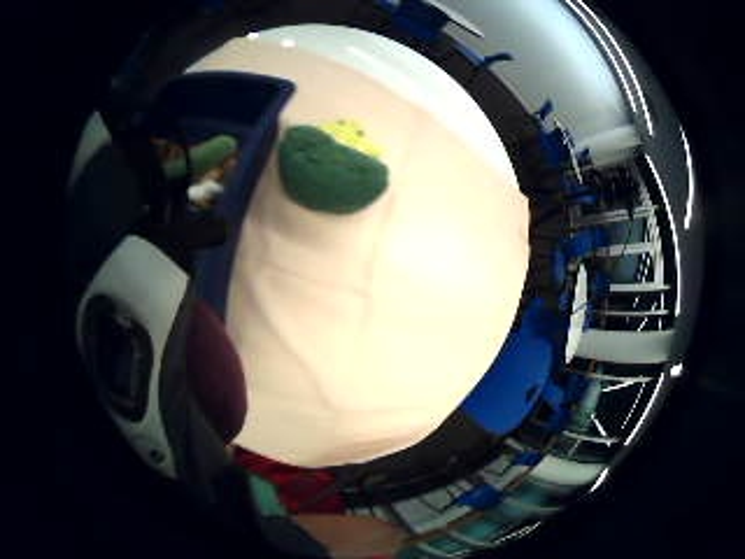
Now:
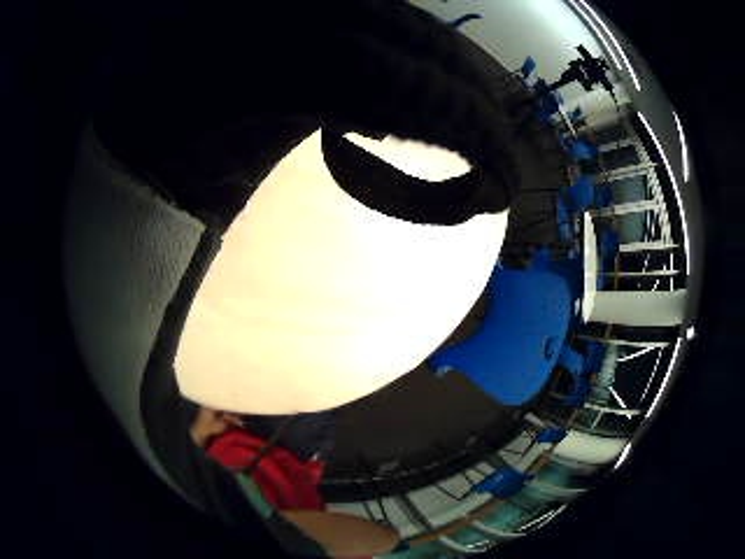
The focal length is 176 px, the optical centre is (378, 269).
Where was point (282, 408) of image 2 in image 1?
[367, 457]
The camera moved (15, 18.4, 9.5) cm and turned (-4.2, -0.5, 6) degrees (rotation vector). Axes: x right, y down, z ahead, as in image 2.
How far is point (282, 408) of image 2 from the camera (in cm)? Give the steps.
Match in image 1: (367, 457)
Lens distortion: too large to triangulate
Depth by eye ≈ 17.7 cm
